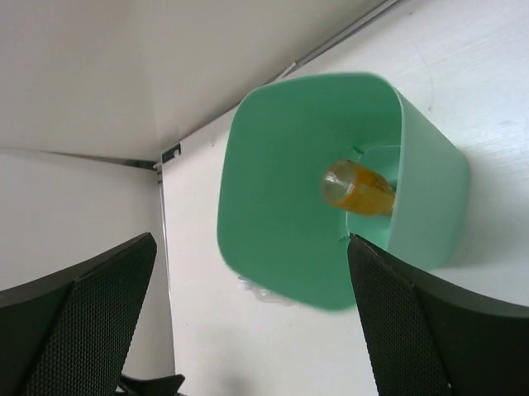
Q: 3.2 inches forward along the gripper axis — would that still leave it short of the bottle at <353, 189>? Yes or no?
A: yes
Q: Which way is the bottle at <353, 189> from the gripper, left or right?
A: right
